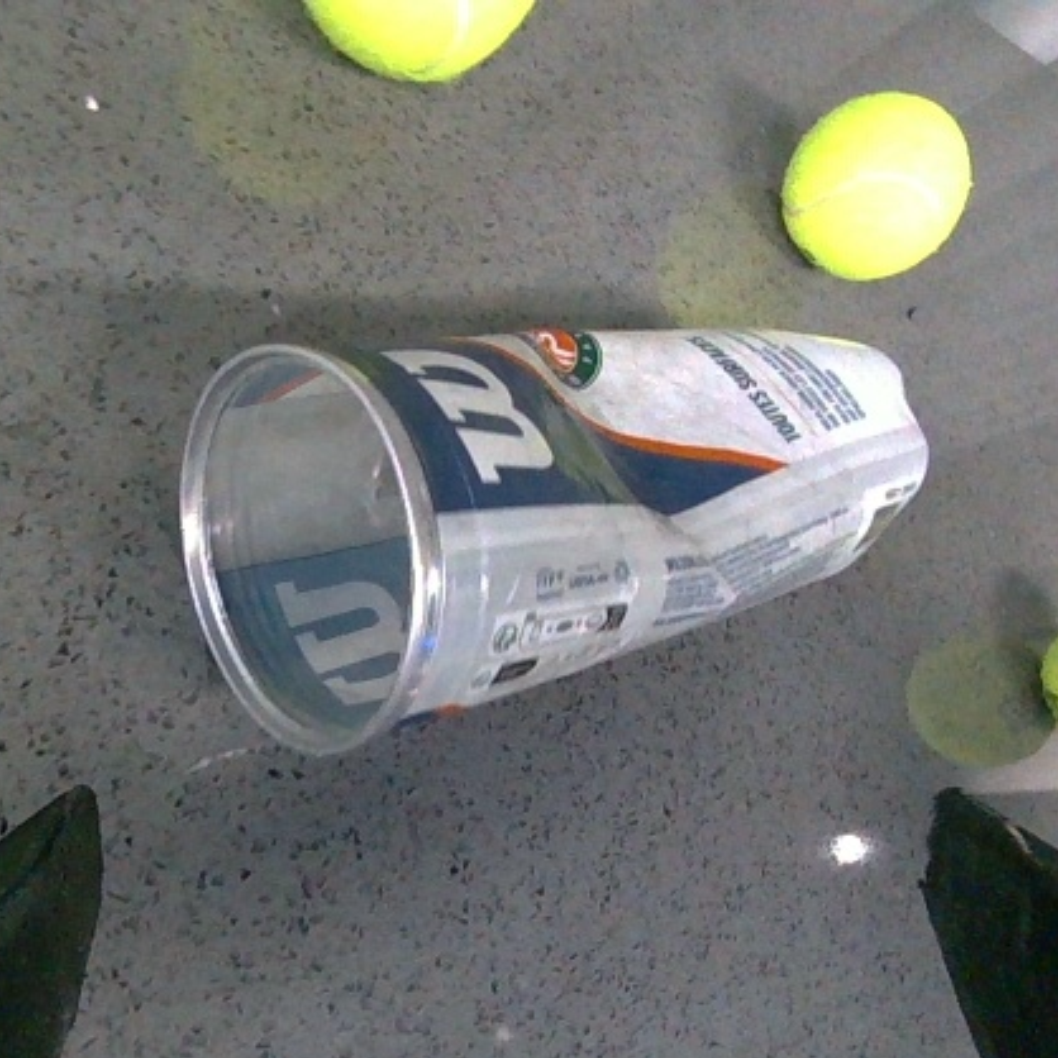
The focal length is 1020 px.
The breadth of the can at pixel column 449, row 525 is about 7.3 cm.
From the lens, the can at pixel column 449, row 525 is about 16.1 cm away.
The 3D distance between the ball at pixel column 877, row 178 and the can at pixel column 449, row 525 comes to 30.3 cm.
